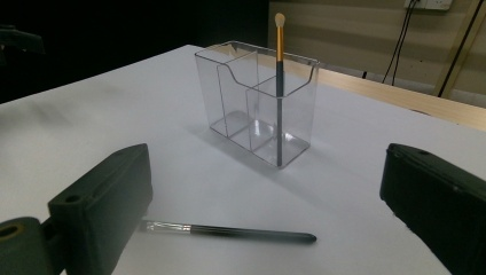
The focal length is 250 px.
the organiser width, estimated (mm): 128
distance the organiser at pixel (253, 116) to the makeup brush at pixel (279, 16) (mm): 104
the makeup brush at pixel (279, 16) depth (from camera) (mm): 250
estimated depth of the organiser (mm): 247
